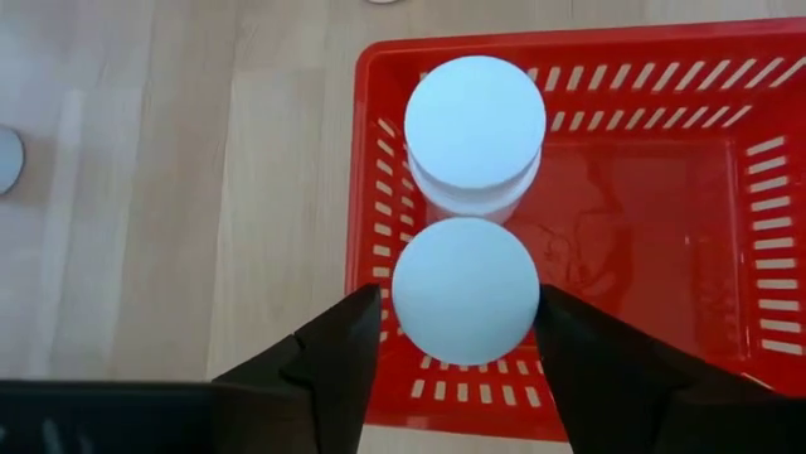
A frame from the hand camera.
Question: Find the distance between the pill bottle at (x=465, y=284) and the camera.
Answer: 9.1 cm

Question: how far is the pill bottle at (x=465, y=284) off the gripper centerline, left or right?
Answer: 0.3 cm right

